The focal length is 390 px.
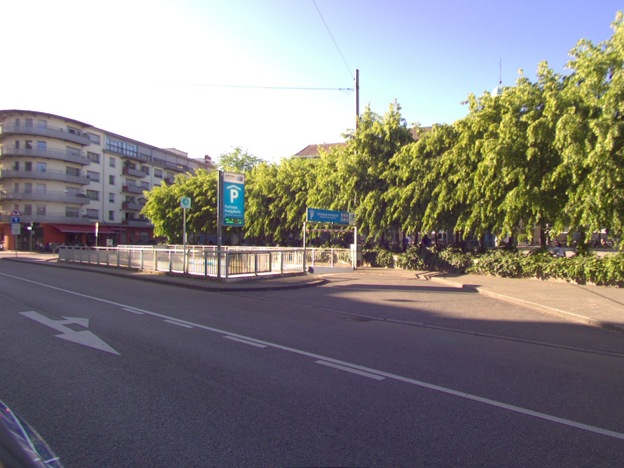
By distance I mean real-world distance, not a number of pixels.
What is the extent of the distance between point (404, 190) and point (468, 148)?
3.59 m

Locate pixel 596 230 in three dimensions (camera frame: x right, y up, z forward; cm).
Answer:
(862, 10, 1141)

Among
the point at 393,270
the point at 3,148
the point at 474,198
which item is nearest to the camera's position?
the point at 474,198

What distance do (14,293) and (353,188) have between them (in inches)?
567

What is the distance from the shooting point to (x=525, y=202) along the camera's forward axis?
41.9ft

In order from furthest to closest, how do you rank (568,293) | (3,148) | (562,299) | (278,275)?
(3,148), (278,275), (568,293), (562,299)

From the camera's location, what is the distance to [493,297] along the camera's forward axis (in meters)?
10.6

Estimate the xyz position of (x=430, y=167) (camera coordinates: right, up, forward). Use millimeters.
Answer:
(5193, 2811, 16779)

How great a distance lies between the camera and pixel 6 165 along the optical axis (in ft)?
177

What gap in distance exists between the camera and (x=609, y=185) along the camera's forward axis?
10531mm

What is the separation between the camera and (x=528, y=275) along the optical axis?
13983mm

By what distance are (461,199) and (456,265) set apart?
9.27 ft

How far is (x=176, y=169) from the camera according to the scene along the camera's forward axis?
259ft

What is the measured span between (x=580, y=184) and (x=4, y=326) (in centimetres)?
1537

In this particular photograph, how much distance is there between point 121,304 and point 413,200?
12.2 m

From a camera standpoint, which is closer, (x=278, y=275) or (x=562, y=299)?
(x=562, y=299)

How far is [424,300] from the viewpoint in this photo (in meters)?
10.3

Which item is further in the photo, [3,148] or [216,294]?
[3,148]

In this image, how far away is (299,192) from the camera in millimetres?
27686

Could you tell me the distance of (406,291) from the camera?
12.0m

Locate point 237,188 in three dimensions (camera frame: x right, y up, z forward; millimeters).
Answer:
(-2874, 1707, 15208)

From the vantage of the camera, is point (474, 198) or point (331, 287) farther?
point (474, 198)

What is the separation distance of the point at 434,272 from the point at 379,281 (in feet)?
12.1
